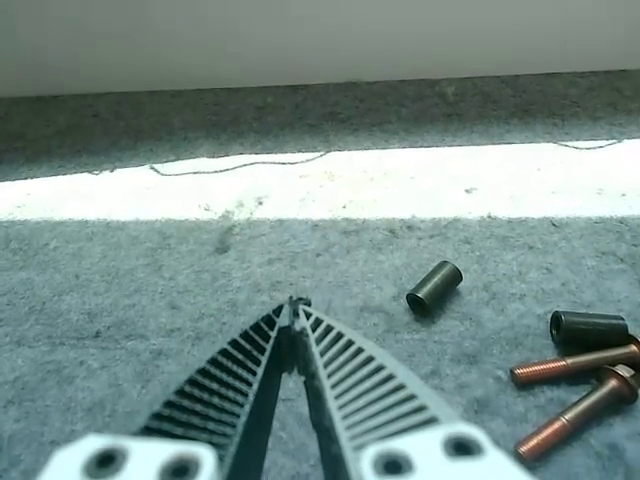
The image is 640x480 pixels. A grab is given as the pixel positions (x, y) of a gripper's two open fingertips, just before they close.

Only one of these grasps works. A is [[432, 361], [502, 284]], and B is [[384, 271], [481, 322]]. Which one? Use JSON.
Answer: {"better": "B", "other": "misses"}

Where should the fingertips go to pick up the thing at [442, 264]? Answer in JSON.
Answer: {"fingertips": [[408, 275], [460, 311]]}

